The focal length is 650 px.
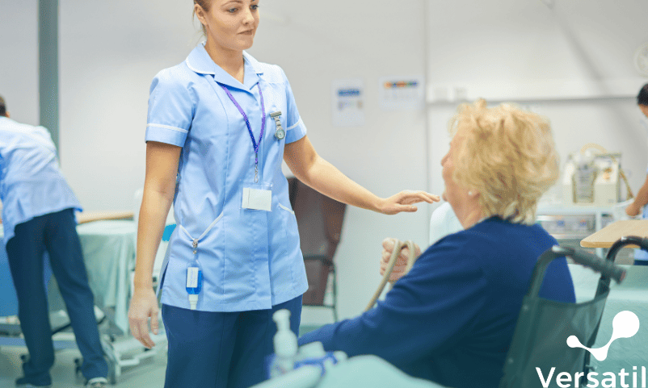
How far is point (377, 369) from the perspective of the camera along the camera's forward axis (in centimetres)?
98

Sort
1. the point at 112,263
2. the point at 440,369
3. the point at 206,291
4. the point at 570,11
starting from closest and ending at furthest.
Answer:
the point at 440,369
the point at 206,291
the point at 112,263
the point at 570,11

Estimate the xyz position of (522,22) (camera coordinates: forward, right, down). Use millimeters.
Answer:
(4578, 1377, -1198)

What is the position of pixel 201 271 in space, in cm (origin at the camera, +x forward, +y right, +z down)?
(140, -27, 17)

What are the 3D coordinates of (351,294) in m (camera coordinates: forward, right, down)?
(4.93, 0.21, 0.76)

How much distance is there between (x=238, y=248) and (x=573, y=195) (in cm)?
331

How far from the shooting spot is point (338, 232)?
454 centimetres

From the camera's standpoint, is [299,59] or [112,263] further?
[299,59]

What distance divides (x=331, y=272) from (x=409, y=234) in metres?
0.71

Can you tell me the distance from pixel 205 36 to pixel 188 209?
44cm

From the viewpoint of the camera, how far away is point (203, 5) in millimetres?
1436

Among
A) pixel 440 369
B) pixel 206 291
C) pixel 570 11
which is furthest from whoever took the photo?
pixel 570 11

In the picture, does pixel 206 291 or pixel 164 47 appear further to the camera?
pixel 164 47

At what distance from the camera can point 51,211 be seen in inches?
128

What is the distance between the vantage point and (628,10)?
4416 millimetres

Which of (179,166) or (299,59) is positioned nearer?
(179,166)

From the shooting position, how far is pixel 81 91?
527cm

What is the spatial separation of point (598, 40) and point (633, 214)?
1.41m

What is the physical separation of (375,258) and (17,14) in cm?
352

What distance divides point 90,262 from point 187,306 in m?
2.42

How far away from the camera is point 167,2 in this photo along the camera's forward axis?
5110 mm

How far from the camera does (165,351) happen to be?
159 inches

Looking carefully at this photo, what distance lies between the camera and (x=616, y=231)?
7.72 ft
